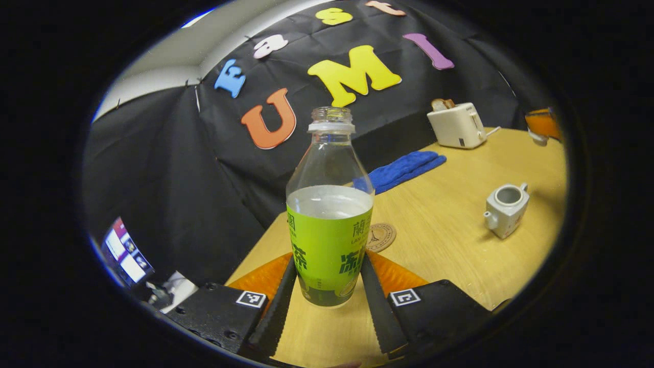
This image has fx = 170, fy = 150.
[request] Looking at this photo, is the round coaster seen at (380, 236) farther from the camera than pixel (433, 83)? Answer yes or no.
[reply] No.
